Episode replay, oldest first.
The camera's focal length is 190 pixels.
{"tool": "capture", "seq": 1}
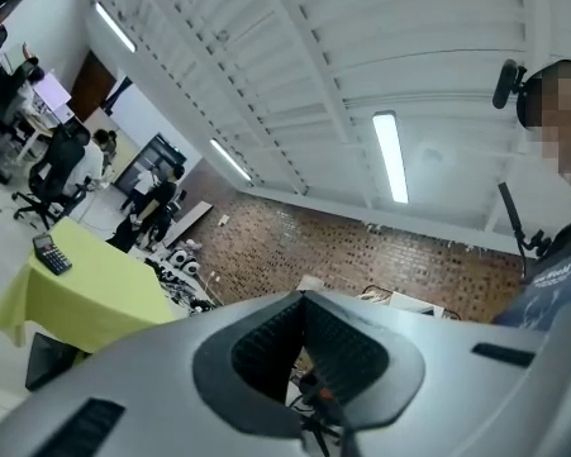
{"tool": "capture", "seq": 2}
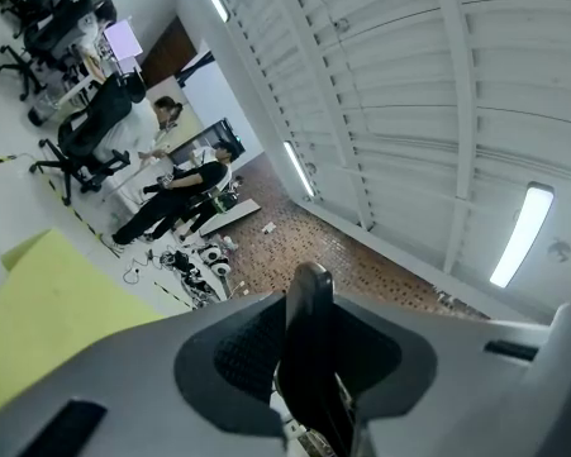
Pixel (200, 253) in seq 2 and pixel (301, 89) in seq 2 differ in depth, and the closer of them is pixel (301, 89) in seq 2.
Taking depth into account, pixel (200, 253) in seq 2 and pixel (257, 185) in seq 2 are 324 centimeters apart.
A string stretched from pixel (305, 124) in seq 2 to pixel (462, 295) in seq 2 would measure 335 centimeters.
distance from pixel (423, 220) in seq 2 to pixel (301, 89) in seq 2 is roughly 248 centimeters
